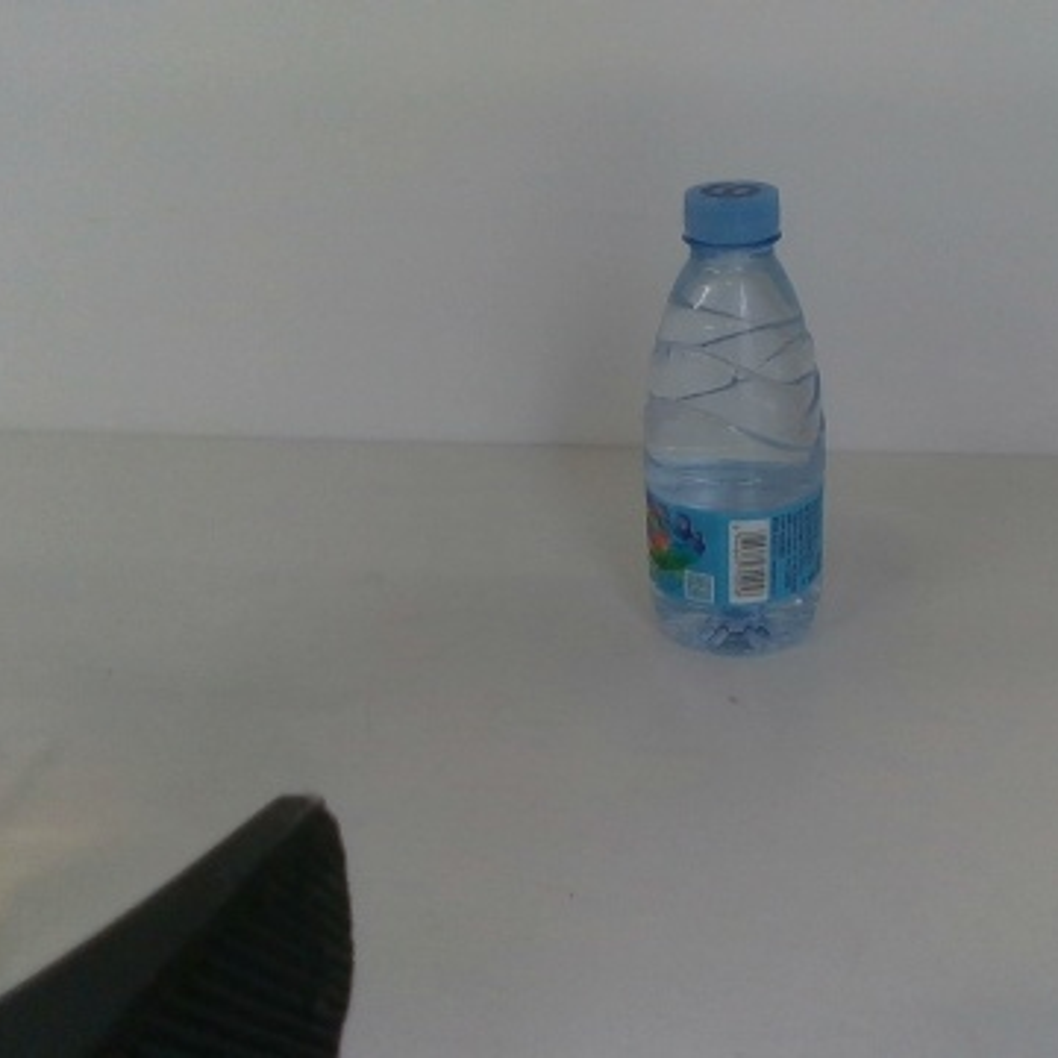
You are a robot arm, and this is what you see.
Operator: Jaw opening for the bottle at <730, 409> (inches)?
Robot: 2.5
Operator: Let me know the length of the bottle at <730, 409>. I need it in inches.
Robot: 6.6
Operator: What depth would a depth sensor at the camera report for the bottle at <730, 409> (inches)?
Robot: 17.8
